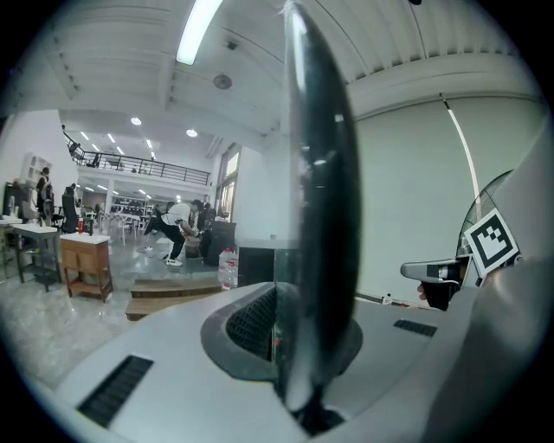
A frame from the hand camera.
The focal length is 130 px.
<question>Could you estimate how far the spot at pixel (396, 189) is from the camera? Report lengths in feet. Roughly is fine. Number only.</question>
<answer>4</answer>
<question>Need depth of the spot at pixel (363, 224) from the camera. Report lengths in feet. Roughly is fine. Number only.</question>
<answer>4</answer>
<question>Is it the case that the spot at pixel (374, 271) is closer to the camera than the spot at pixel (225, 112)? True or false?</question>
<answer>True</answer>
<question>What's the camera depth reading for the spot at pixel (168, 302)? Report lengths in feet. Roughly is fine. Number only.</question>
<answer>4</answer>
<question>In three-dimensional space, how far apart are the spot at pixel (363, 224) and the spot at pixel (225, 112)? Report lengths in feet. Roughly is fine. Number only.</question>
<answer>9</answer>
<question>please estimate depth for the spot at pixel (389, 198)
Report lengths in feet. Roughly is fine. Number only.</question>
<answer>4</answer>
